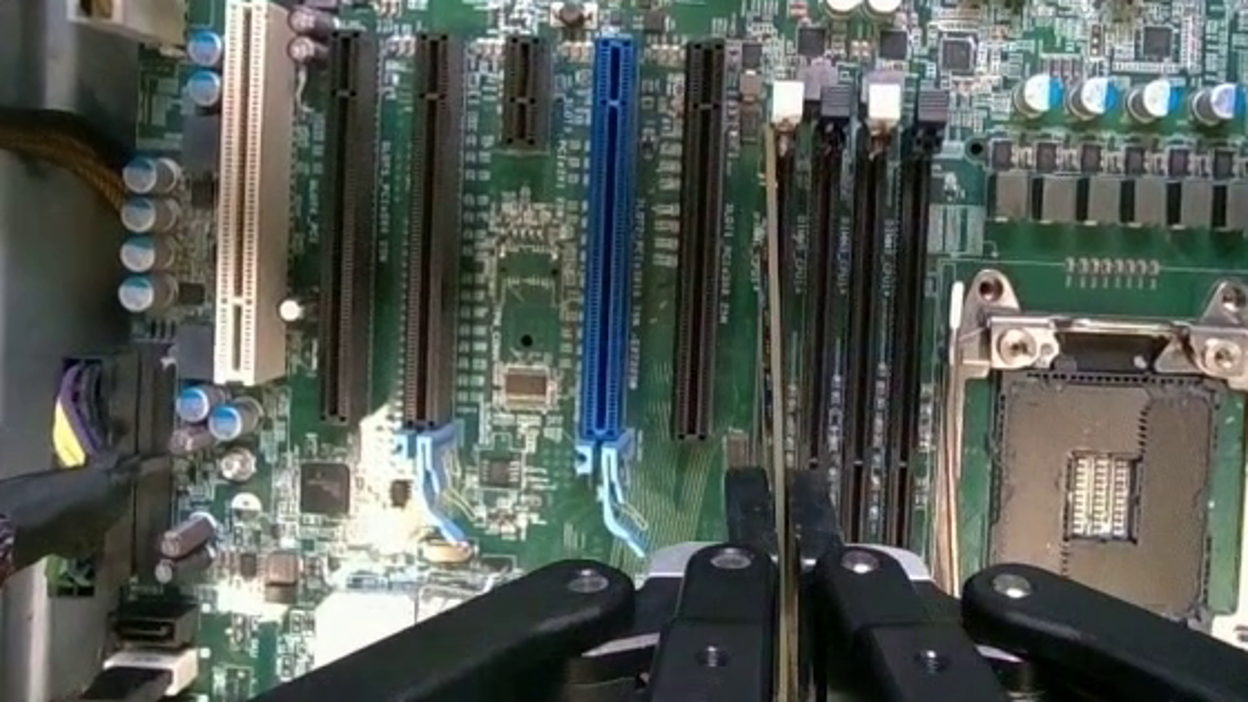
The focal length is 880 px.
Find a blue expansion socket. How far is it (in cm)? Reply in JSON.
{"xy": [605, 444], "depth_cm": 19.2}
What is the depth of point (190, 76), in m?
0.20
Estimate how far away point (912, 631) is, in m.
0.09
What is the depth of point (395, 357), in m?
0.20
